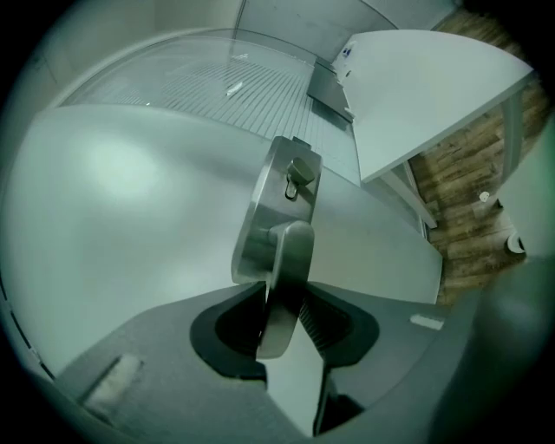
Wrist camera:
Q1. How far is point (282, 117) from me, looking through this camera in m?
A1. 0.361

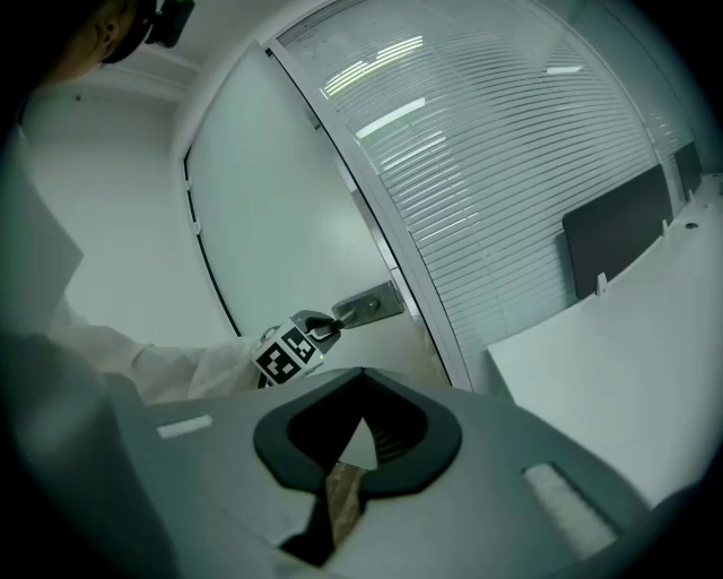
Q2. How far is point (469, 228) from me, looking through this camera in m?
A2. 0.375

